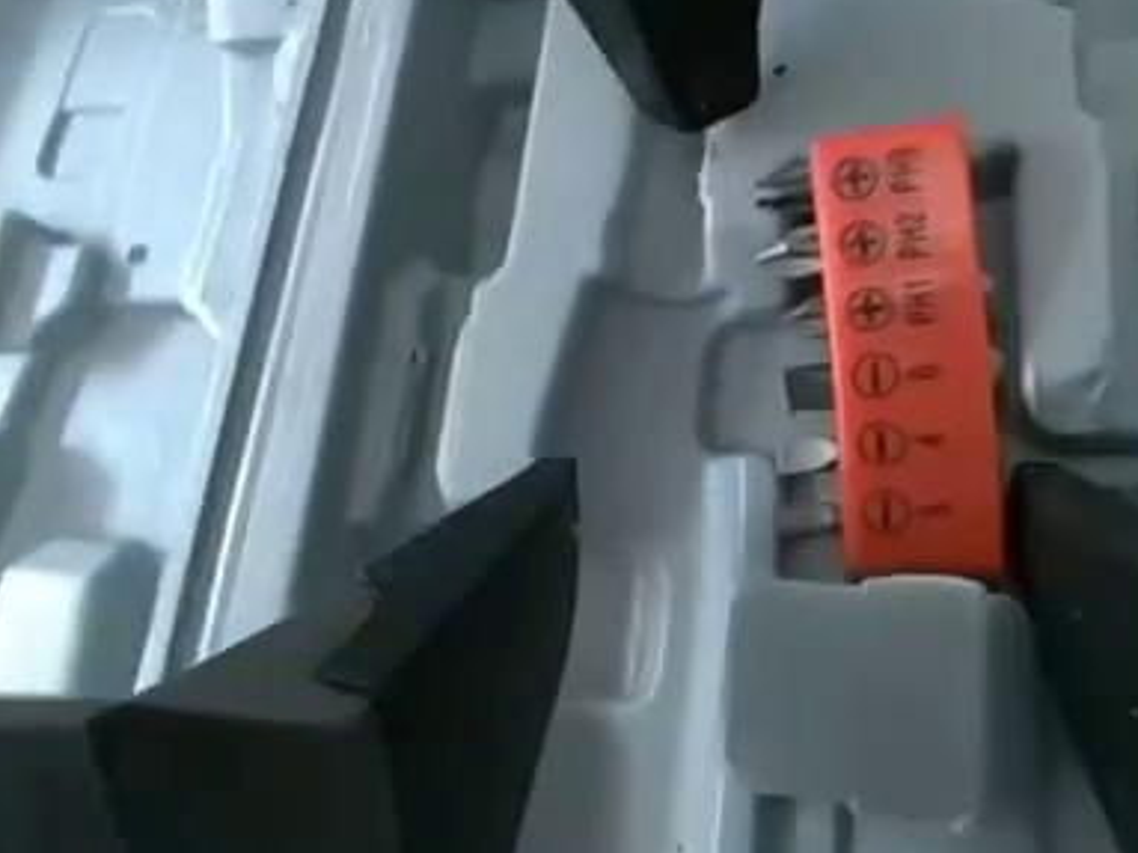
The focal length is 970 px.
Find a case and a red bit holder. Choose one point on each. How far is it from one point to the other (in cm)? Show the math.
Case: pixel (105, 328), depth ≈ 16.4 cm
Red bit holder: pixel (904, 343), depth ≈ 10.6 cm
Gap across the image ≈ 12.5 cm
Depth gap = 16.4 − 10.6 = 5.8 cm
Distance = √(gap across the image² + depth gap²) = √(12.5² + 5.8²) = 13.8 cm
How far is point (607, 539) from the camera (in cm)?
12.0
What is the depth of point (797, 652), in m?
0.102
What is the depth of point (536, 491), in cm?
9.6
